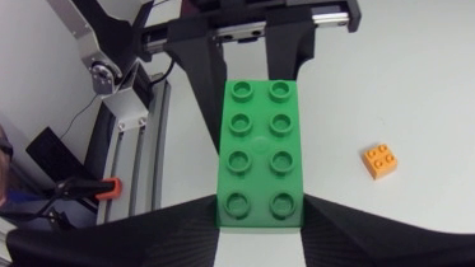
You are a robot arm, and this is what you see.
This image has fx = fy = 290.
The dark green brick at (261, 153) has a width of 1.2 in.
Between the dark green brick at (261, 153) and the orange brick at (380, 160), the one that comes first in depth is the dark green brick.
